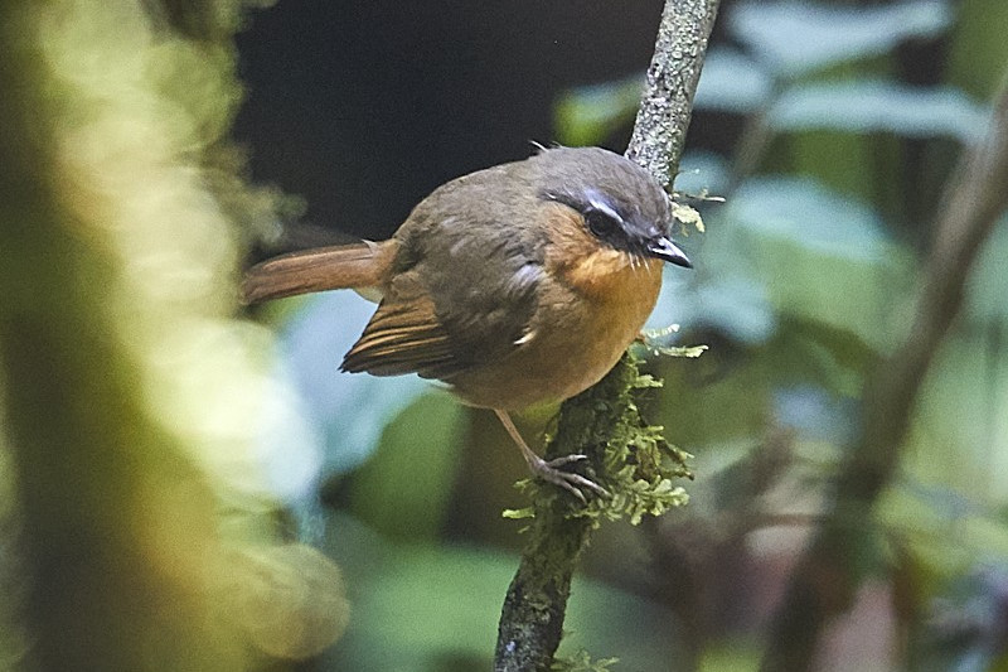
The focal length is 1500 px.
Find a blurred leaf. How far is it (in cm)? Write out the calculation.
Location: (880, 110)
Opposite edges: (774, 105), (985, 115)
Size in pixels = √((985 - 774)² + (115 - 105)²) = 211 px
True size ≈ 7.1 cm
Distance from the camera = focal length × true size / size in pixels = 1500 × 7.1 / 211 = 50.5 cm
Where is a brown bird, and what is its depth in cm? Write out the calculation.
Location: (503, 284)
Opposite edges: (246, 299), (677, 250)
Size in pixels = √((677 - 246)² + (299 - 250)²) = 434 px
True size ≈ 10.4 cm
Distance from the camera = focal length × true size / size in pixels = 1500 × 10.4 / 434 = 35.9 cm
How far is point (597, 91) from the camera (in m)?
0.421
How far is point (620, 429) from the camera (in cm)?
34.5
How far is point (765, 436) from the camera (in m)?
0.495
